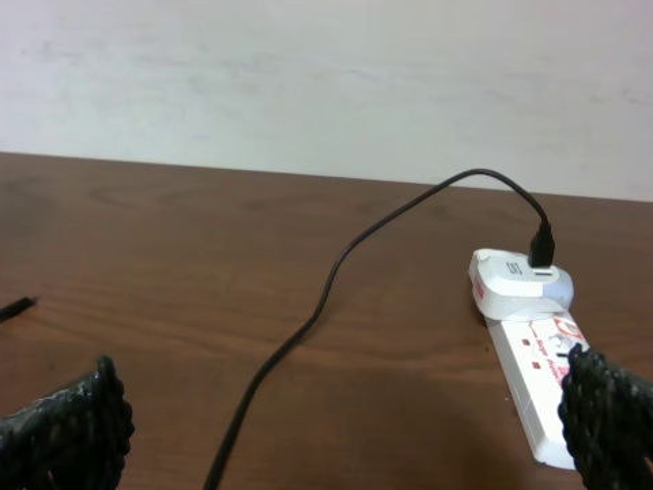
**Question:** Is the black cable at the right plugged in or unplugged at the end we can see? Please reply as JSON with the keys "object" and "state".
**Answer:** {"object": "black cable", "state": "plugged in"}

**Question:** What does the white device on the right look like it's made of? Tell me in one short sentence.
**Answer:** It seems to be made of hard plastic.

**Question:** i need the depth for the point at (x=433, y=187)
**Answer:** 60.3 cm.

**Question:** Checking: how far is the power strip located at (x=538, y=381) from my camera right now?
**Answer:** 28.3 cm.

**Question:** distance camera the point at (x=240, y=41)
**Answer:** 53.2 cm.

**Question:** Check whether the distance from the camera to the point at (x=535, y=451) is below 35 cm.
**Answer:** Yes.

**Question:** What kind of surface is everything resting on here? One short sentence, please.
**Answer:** Everything is on a brown surface with a wood grain, in front of a pale wall.

